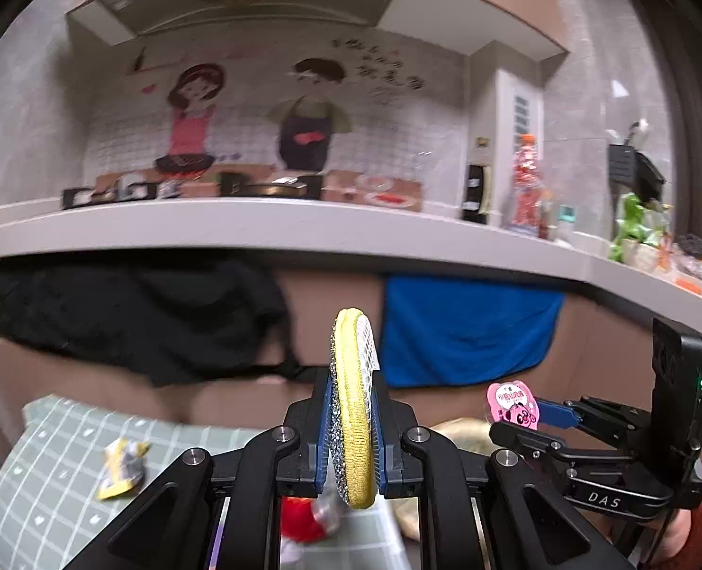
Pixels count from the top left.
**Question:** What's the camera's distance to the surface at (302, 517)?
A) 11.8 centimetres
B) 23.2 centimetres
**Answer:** B

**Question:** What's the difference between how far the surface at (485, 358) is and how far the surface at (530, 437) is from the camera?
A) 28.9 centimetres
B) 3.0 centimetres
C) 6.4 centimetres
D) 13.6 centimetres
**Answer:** A

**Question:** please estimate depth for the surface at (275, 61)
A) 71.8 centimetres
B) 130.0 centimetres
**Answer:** A

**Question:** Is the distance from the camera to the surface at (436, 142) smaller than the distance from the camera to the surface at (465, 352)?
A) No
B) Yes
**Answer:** A

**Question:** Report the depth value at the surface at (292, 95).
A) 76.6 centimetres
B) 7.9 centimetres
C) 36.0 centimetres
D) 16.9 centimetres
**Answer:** A

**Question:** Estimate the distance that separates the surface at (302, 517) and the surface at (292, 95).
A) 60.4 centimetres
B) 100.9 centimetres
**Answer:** B

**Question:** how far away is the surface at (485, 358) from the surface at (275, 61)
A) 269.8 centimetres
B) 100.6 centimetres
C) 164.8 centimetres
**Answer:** B

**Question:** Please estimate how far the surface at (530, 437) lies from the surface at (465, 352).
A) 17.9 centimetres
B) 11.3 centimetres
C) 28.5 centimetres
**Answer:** C

